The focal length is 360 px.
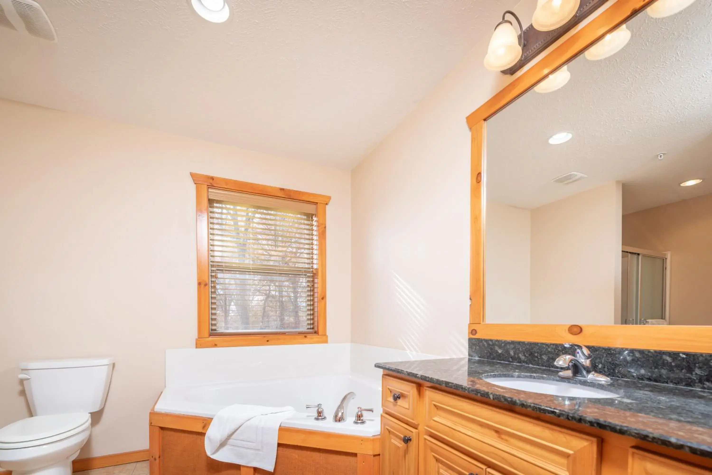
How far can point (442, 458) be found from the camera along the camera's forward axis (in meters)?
1.16

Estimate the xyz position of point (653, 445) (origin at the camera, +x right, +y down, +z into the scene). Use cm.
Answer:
(55, 39, 67)

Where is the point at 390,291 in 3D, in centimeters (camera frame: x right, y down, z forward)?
(25, 39, 265)

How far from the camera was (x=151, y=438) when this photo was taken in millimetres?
2072

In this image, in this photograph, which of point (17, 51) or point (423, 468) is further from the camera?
point (17, 51)

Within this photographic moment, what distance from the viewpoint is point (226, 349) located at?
9.18 ft

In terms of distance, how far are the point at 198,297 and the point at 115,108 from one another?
4.71ft

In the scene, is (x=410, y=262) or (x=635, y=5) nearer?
(x=635, y=5)

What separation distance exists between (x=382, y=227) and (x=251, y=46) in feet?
4.96

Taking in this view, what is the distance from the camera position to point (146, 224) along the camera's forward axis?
268cm

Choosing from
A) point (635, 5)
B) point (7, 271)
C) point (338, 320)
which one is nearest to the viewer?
point (635, 5)

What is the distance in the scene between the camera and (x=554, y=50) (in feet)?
4.69

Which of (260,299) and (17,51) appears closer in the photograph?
(17,51)

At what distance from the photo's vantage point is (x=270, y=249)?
3.09 metres

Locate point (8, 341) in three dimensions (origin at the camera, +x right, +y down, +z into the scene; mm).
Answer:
(-2194, 656, 2283)

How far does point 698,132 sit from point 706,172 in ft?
0.40

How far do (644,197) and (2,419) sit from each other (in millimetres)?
3573

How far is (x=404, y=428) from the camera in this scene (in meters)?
1.36

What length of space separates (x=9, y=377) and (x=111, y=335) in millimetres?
570

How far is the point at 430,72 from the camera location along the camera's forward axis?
2059 mm

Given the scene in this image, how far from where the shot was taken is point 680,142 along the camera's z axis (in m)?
1.11

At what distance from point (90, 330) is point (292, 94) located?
6.86ft

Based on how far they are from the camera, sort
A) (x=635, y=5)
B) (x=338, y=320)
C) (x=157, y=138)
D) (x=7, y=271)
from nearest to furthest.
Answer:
(x=635, y=5)
(x=7, y=271)
(x=157, y=138)
(x=338, y=320)
